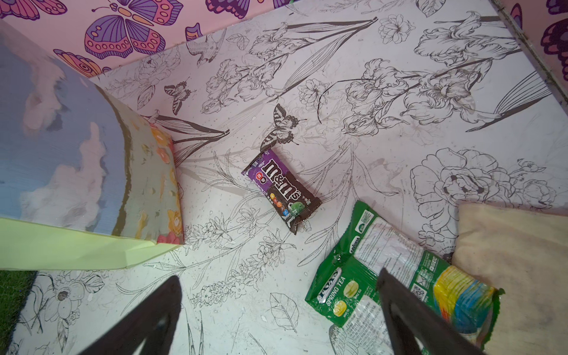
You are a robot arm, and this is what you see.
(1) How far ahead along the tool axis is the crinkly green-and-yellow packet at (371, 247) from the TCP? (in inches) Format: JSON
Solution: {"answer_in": 4.3}
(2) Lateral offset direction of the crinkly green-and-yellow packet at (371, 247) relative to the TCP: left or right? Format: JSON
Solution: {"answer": "right"}
